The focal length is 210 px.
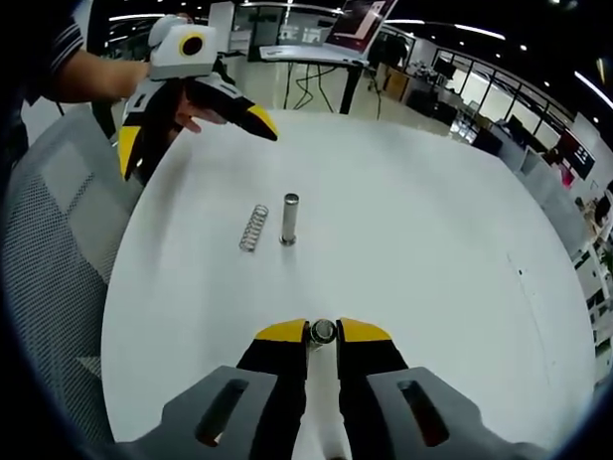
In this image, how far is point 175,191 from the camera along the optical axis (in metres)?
0.240

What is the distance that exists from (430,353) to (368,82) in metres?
4.653

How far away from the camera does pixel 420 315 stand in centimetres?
17.2

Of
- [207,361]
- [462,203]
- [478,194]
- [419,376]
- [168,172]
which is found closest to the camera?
[419,376]

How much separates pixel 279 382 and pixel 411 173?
14.97 inches

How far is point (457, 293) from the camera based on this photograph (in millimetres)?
190

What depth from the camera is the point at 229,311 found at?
158 mm

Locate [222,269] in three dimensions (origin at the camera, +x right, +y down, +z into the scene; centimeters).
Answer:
(-7.8, 3.7, 18.2)

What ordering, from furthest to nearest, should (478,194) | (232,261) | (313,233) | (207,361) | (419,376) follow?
(478,194)
(313,233)
(232,261)
(207,361)
(419,376)

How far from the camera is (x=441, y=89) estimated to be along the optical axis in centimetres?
305.4

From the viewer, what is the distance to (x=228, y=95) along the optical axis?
0.583ft

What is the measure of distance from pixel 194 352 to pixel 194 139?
35.6 centimetres

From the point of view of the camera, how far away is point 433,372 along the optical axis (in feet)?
0.438

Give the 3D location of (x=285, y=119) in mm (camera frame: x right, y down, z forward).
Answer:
(-48, -242, 417)

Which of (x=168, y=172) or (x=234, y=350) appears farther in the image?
(x=168, y=172)

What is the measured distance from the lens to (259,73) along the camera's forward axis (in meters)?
3.011

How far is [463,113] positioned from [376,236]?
5262mm

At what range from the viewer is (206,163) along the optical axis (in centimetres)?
28.4

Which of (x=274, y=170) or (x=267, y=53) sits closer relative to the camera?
(x=274, y=170)

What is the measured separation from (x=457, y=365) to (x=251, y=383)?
20.6 cm

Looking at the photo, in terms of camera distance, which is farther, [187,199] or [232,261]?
[187,199]

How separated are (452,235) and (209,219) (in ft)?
1.051

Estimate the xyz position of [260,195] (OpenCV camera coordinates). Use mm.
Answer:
(-56, -42, 251)
